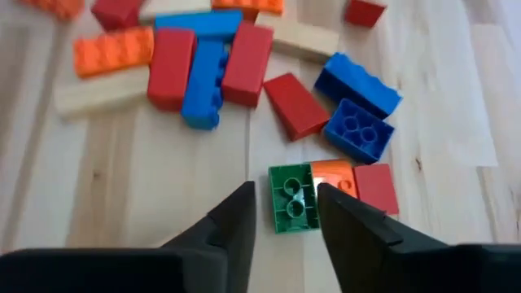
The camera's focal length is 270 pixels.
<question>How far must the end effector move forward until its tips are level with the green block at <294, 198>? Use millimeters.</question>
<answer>70mm</answer>
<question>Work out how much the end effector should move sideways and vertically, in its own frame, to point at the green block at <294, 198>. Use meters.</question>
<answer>Right: 0.011m, then down: 0.045m</answer>
